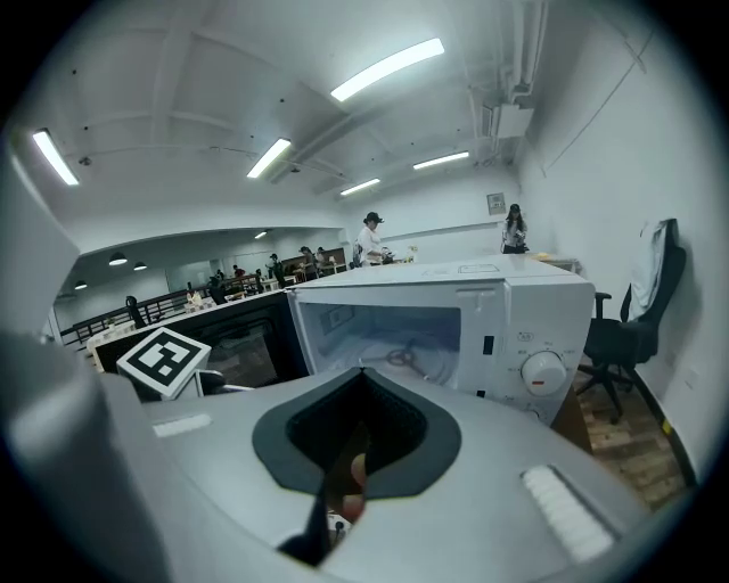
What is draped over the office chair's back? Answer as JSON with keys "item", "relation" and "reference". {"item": "light-coloured cloth or garment", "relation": "on", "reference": "back of the office chair"}
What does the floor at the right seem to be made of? It seems to be made of wood or wood-look planks.
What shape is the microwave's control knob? Round
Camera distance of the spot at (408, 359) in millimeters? About 377 millimeters.
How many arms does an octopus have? Eight
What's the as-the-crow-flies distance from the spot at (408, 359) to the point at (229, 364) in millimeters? About 370 millimeters.
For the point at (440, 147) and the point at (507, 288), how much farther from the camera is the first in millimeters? About 3263 millimeters.
